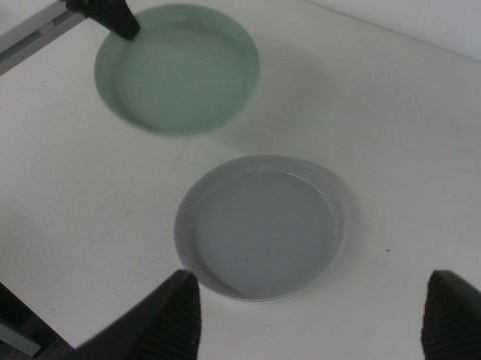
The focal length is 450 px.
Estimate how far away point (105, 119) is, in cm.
62.9
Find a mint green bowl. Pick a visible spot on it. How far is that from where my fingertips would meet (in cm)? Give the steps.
Where the fingertips would meet: at (309, 304), depth: about 11.9 cm
Mint green bowl: at (178, 75), depth: about 54.1 cm
Ahead = object depth - fingertip depth = 54.1 - 11.9 = 42.2 cm
Right of the fingertips: about -13.0 cm
Down from the fingertips: about -16.0 cm
Straight-line distance = sqrt(ahead^2 + right^2 + down^2) = sqrt(42.2^2 + (-13.0)^2 + (-16.0)^2) = 47.0 cm
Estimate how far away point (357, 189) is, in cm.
52.7
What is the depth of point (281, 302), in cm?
45.2
